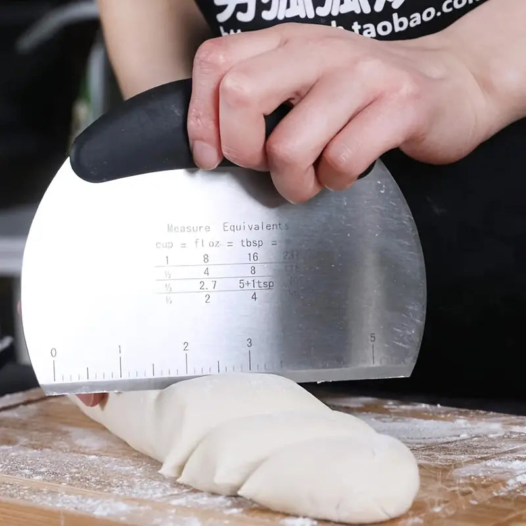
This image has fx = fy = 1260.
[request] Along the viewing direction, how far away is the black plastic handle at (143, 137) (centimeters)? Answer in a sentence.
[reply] Seen from the camera, the black plastic handle at (143, 137) lies at a depth of 48.9 cm.
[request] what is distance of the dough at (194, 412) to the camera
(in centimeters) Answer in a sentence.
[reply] The distance between the lens and the dough at (194, 412) is 48.1 cm.
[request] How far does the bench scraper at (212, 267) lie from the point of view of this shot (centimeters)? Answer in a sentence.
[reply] The bench scraper at (212, 267) is at a depth of 50.3 cm.
